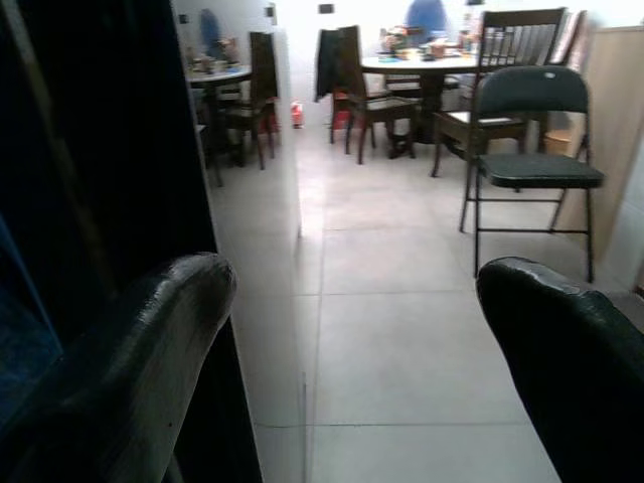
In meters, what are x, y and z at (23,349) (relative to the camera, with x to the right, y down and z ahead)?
(-0.153, 0.057, 0.205)

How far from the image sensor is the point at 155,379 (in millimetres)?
63

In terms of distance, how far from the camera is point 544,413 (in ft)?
0.255

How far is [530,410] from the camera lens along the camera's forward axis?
8.3cm

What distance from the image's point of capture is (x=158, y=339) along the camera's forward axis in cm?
6.5

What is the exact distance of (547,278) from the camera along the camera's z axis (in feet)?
0.266

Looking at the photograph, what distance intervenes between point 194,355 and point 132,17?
15.4 centimetres

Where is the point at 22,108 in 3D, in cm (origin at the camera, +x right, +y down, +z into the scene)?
(-10.9, -4.7, 14.5)

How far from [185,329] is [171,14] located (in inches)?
6.02

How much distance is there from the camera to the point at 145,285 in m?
0.073

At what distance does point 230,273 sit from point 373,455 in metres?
0.937

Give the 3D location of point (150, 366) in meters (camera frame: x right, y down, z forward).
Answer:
(-0.027, 0.020, 0.062)

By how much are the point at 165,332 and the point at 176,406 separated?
0.053ft

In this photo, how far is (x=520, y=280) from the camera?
0.085 m

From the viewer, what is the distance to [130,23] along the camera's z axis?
16.8 cm

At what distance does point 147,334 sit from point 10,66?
0.442 ft

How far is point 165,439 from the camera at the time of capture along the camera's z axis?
0.069 meters

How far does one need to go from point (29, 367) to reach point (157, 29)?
0.183m
